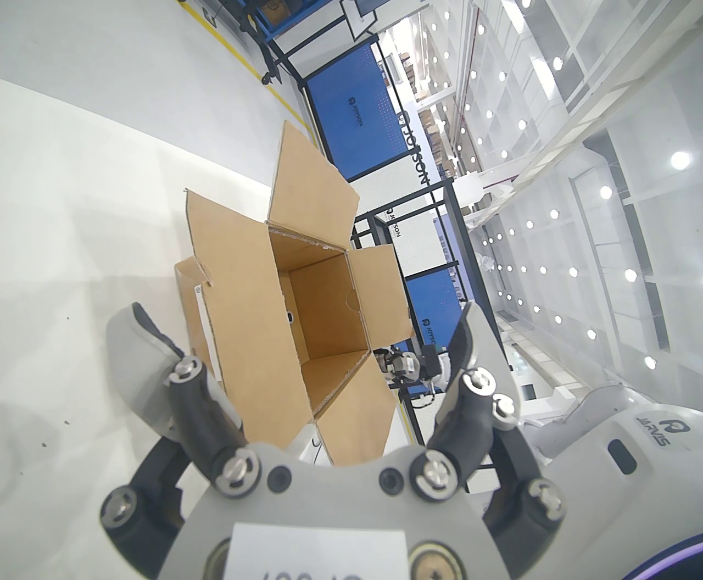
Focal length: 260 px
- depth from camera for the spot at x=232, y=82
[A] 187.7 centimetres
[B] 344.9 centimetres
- [A] 187.7 centimetres
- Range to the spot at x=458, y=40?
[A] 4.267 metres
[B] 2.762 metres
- [A] 4.267 metres
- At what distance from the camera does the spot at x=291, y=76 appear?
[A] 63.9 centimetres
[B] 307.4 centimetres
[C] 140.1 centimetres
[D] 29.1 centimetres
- [B] 307.4 centimetres
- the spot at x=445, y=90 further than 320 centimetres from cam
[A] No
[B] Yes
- [B] Yes
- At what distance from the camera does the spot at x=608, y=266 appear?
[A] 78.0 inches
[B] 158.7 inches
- [B] 158.7 inches
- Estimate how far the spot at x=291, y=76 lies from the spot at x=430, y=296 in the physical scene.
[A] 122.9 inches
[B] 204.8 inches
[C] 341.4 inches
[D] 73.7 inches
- [A] 122.9 inches
